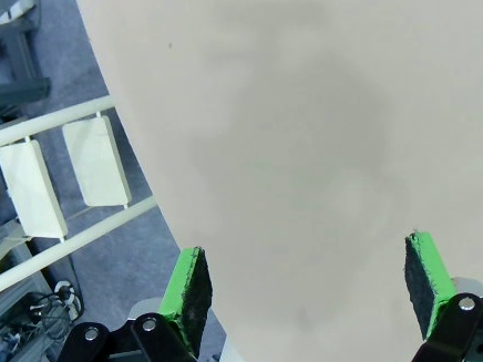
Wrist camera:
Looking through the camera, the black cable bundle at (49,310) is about 157 centimetres away.
